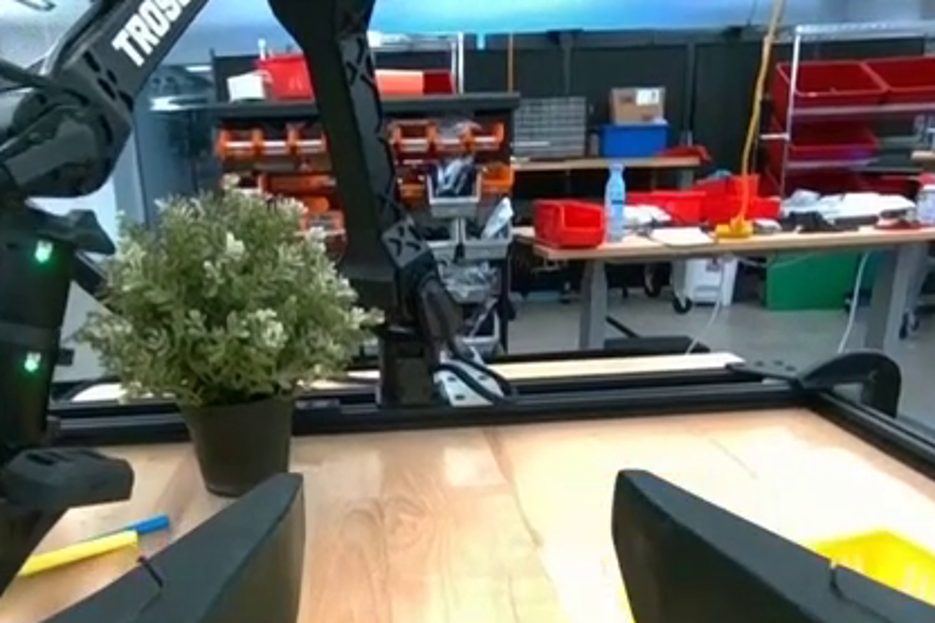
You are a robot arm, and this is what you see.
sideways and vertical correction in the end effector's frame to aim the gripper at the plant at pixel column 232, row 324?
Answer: Left: 110 mm; down: 75 mm.
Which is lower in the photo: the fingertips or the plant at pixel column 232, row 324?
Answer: The fingertips.
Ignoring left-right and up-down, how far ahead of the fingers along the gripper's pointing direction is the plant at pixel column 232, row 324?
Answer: 343 mm.
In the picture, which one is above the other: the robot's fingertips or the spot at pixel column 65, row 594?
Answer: The robot's fingertips.
